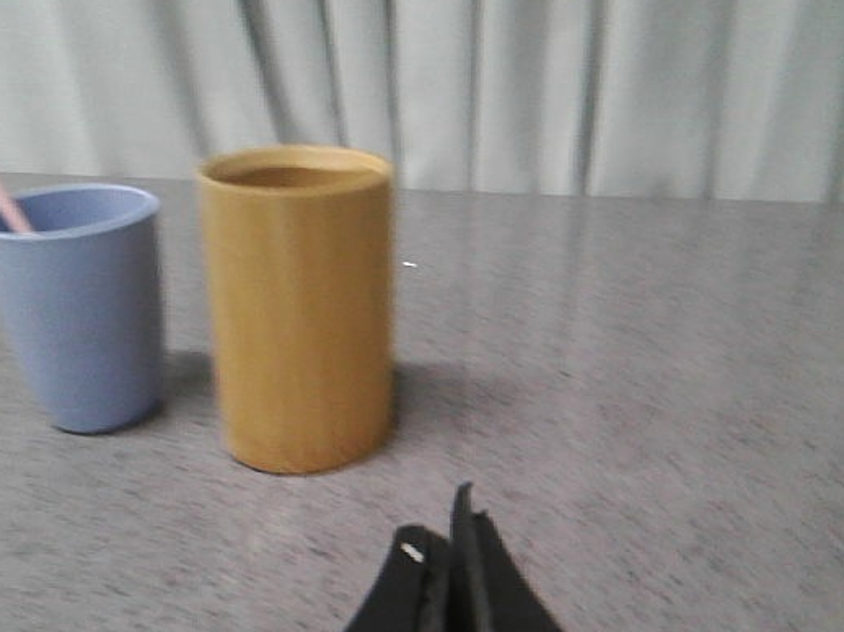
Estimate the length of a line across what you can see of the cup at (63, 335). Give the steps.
Physical size ~ 11.8 cm
Edge pixels: (60, 186), (66, 430)
Size in the image = sqrt((66 - 60)**2 + (430 - 186)**2) = 244 px
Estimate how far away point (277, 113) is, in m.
0.762
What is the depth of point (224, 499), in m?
0.344
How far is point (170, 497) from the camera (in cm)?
34.5
